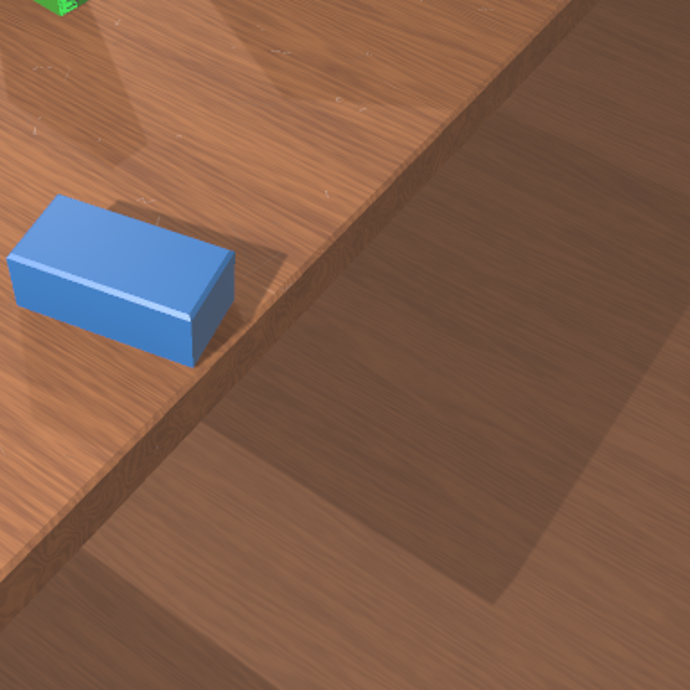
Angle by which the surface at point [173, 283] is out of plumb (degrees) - 90°
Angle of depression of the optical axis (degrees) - 50°
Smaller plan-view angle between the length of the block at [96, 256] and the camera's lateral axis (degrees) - 20°
